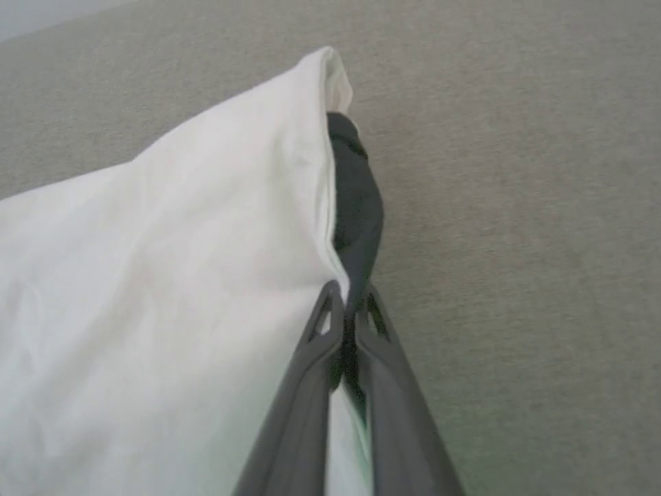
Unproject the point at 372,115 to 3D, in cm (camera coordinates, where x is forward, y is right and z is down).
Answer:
(18.6, 2.3, -7.3)

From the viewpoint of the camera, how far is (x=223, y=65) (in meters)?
0.223

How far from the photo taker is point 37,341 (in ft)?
0.522

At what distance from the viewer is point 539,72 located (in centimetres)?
18.8

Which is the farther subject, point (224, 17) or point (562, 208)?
point (224, 17)

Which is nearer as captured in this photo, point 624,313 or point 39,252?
point 624,313

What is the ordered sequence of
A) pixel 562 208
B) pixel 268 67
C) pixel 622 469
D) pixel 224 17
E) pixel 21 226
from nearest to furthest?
pixel 622 469 → pixel 562 208 → pixel 21 226 → pixel 268 67 → pixel 224 17

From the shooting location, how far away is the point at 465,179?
0.165m

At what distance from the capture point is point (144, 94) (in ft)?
0.725

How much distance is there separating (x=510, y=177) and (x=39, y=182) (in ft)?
0.860

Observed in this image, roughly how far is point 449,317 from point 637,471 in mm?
86

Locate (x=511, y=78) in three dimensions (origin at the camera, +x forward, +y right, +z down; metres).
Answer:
(0.188, 0.104, -0.097)

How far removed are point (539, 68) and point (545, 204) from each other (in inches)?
3.68

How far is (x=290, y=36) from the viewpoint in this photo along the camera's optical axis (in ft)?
0.747

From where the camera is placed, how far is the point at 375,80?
0.198 metres

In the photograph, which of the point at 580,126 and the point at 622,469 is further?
the point at 580,126

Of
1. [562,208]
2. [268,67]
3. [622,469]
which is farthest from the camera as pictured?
[268,67]

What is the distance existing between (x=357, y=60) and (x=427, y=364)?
0.589 feet

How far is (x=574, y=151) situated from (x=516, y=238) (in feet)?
0.200

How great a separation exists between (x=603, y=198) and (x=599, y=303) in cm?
5.3

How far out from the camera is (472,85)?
0.618ft

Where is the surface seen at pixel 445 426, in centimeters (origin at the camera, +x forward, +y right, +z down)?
(12.7, 4.4, 6.8)

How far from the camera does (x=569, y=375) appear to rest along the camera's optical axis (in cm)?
12.8
